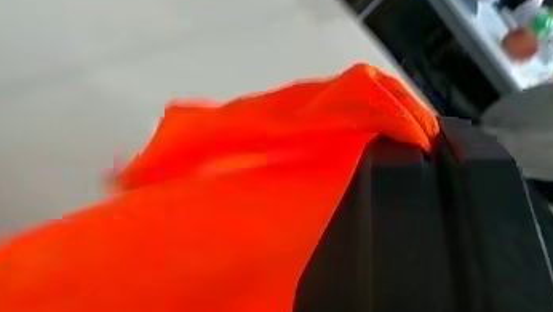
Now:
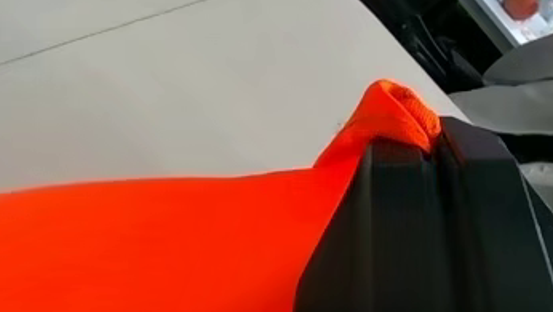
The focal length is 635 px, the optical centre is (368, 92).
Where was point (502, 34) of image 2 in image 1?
[501, 76]
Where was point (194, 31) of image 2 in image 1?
[211, 59]
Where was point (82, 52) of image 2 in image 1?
[104, 75]
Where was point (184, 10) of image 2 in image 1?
[202, 38]
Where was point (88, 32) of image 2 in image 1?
[110, 56]
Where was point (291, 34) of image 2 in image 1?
[303, 66]
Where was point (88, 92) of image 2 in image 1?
[109, 116]
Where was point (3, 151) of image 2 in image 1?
[26, 173]
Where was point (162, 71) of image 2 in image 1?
[180, 98]
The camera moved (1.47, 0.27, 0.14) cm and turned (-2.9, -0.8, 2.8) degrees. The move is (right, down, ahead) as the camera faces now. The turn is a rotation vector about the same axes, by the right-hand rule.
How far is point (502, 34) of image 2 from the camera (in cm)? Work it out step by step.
Same point in image 1: (501, 76)
Lens distortion: small
Corrected for the turn = (501, 76) rotated by (2.9, 0.8, -2.8) degrees = (509, 37)
Shift in x = 509 - 502 = 7 px, too small to triangulate
Estimated depth ≈ 137.6 cm
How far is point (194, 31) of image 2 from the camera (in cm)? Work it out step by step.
Same point in image 1: (211, 59)
Lens distortion: small
Corrected for the turn = (211, 59) rotated by (2.9, 0.8, -2.8) degrees = (218, 34)
Shift in x = 218 - 194 = 24 px
Pixels from centre = 218 - 368 = -150 px
Depth = (focal length * move right - pixels from centre * move ahead) / shift = (635 * 1.47 - (-150) * 0.14) / 24 = (933.45 - (-21)) / 24 = 954.45 / 24 = 39.8 cm
